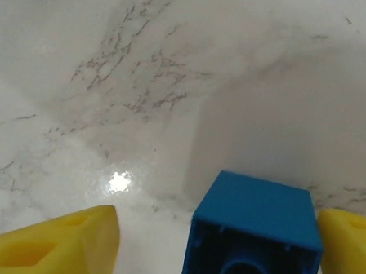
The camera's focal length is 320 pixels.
Q1. What depth does the camera see the blue brick at [254, 241] at?
A: 256 millimetres
B: 145 millimetres
C: 451 millimetres
D: 83 millimetres
A1. D

Q2. Work out how far left or right the blue brick at [254, 241] is from the claw.
A2. right: 9 millimetres

